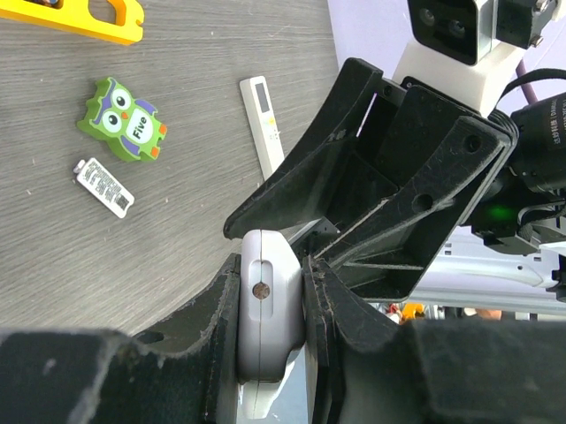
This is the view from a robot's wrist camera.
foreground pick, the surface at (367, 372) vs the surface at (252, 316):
the surface at (367, 372)
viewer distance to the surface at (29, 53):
281 millimeters
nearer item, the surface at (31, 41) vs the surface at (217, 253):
the surface at (31, 41)
